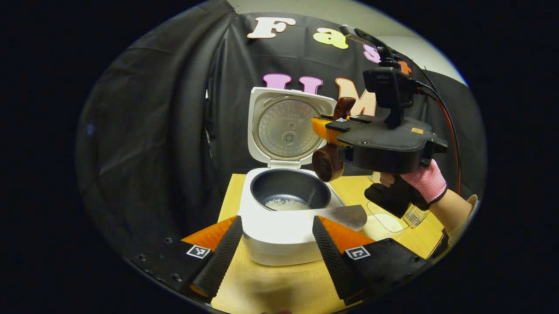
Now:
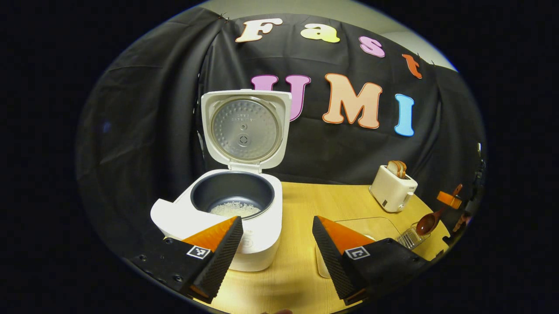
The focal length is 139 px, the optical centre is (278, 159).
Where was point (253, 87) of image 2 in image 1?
[265, 85]
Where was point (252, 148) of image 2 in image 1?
[295, 146]
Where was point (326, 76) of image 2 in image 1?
[337, 80]
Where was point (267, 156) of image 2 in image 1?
[308, 153]
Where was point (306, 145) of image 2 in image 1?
hidden
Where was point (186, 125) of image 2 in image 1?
[197, 122]
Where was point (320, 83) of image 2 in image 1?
[330, 86]
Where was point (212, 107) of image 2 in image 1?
[261, 104]
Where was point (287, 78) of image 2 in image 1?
[301, 79]
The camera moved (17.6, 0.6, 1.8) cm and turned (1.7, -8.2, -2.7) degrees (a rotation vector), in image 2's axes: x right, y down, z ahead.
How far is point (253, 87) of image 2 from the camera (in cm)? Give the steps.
Same point in image 1: (265, 85)
Lens distortion: too large to triangulate
Depth ≈ 61.0 cm
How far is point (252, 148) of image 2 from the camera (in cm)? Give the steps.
Same point in image 1: (295, 146)
Lens distortion: small
With the camera's turn undone = (295, 146) rotated by (-1.7, 8.2, 2.7) degrees = (316, 151)
Parallax in x = 316 - 252 = 64 px
Pixels from centre = 316 - 278 = 38 px
Depth = (focal length · move right - pixels from centre · move ahead) / parallax = (139 · 17.6 - 38 · 1.8) / 64 = (2446.4 - 68.4) / 64 = 2378 / 64 = 37.2 cm
